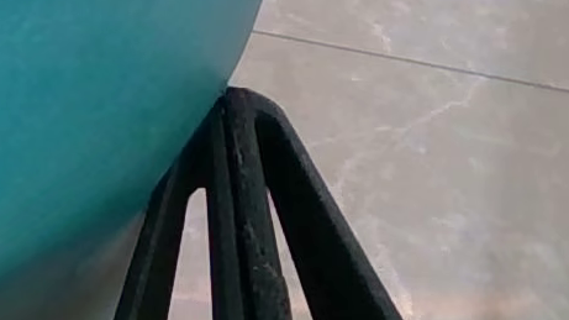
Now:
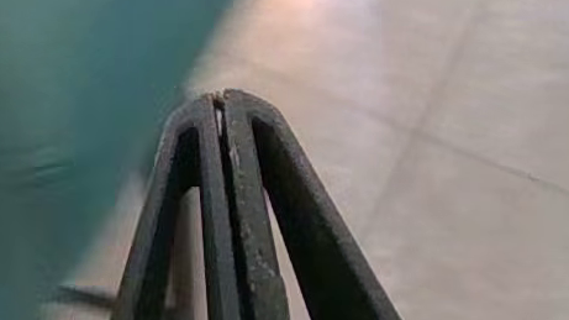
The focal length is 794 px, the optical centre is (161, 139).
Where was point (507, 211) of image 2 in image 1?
[282, 74]
